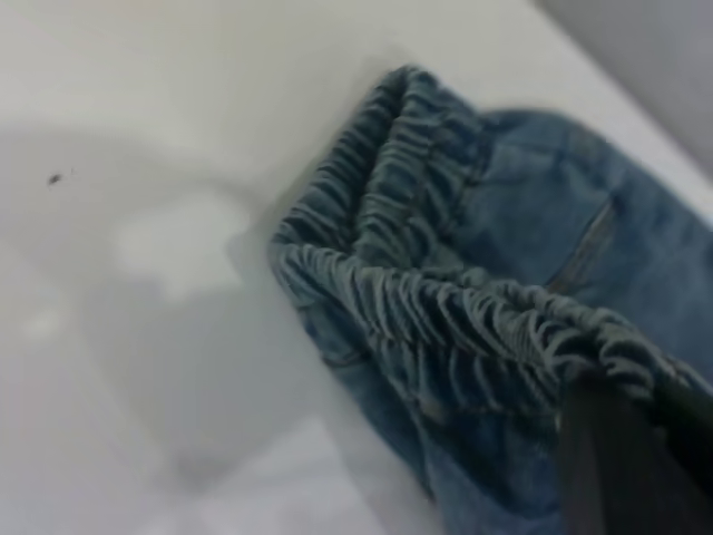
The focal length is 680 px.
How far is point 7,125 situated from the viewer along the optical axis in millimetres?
228

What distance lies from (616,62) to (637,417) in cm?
38.1

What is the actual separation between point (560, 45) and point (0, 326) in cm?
32.8

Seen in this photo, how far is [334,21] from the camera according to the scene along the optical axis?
12.11 inches

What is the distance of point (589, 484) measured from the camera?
0.092 meters

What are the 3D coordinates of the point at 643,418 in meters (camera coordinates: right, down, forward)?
(0.043, 0.022, 0.107)

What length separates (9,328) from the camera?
0.218 metres

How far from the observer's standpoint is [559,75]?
392 millimetres

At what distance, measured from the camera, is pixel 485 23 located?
36.5 centimetres

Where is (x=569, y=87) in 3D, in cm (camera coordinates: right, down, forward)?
(11.8, -10.8, 39.5)

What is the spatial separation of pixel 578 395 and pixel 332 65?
0.224m

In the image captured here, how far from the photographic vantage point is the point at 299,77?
0.292 metres

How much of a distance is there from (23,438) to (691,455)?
0.194 metres

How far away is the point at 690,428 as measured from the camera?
0.336 feet

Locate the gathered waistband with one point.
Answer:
[446, 302]
